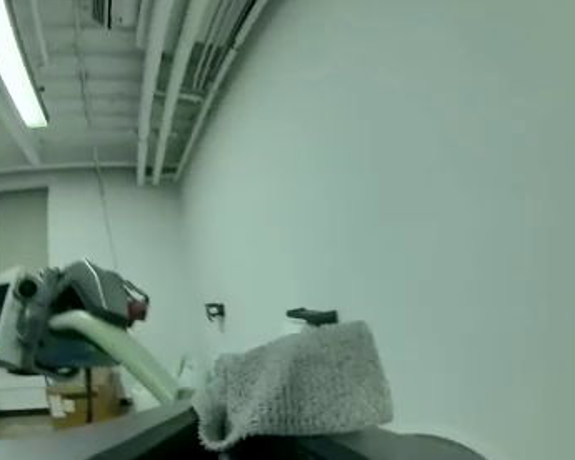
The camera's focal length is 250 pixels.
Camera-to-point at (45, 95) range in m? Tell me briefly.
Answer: The point at (45, 95) sits about 1.44 m away.
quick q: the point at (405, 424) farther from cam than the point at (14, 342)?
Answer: yes
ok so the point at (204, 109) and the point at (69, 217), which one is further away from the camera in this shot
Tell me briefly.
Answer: The point at (69, 217) is more distant.
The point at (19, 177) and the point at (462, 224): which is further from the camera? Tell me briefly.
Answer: It's the point at (19, 177).
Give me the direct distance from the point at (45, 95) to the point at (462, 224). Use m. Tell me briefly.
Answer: It comes to 2.75 m.
